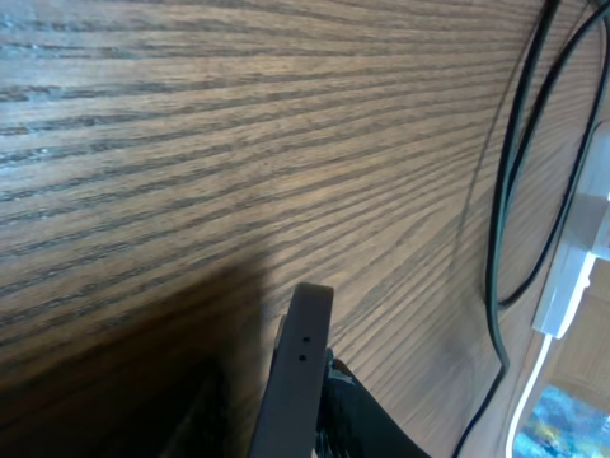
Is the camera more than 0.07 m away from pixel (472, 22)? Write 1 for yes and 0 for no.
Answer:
1
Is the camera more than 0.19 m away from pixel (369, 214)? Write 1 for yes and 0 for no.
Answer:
0
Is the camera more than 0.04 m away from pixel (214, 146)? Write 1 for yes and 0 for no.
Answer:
1
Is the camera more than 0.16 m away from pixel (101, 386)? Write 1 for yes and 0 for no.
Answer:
0
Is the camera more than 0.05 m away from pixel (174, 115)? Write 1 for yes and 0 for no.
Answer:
1
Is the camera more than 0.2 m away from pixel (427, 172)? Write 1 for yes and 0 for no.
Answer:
0
